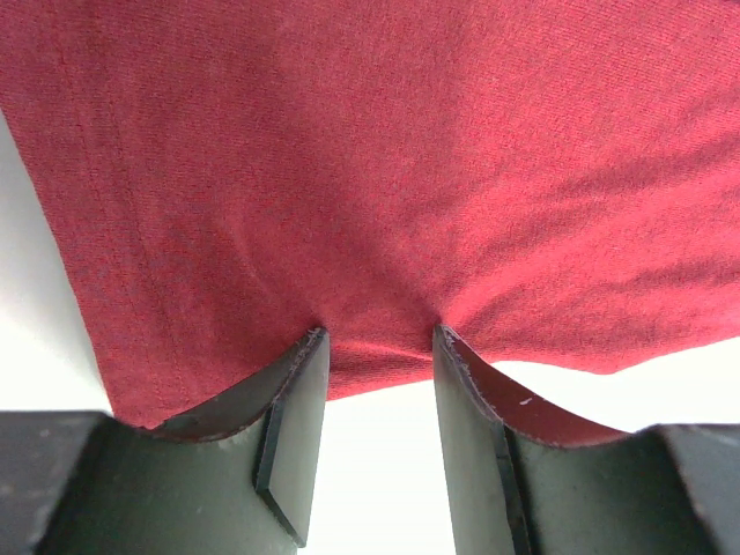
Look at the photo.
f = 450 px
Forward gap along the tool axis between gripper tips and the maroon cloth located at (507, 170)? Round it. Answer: roughly 2 cm
